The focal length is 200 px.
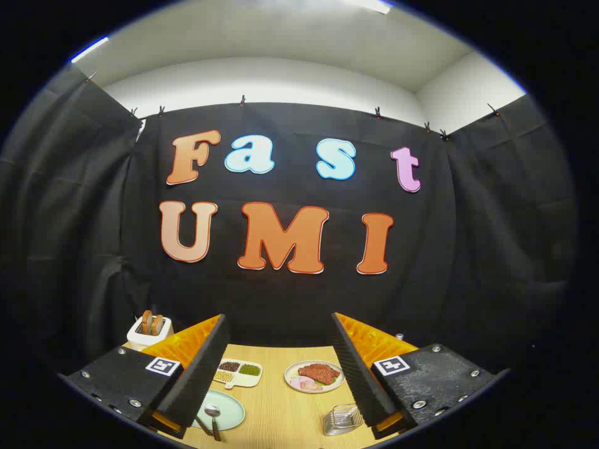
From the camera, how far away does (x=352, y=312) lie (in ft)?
2.50

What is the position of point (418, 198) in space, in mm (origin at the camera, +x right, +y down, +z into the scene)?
(525, -135, 789)

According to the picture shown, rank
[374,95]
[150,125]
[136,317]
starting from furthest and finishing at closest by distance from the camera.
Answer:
1. [374,95]
2. [150,125]
3. [136,317]

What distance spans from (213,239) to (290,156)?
18.76 inches

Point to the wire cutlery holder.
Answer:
(343, 419)

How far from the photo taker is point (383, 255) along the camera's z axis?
771 mm

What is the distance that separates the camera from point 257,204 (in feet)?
2.43

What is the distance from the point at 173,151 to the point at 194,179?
215 millimetres

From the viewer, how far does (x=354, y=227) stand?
30.14 inches

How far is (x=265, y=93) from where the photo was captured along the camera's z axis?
81.5 centimetres

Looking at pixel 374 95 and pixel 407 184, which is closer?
pixel 407 184

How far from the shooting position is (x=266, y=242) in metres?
0.74

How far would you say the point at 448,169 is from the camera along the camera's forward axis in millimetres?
785

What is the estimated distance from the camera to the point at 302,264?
0.74 metres

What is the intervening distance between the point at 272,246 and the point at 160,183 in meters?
0.58

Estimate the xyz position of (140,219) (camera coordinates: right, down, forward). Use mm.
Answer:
(-695, -33, 705)

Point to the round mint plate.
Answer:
[226,411]

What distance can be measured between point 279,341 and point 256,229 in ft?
1.84
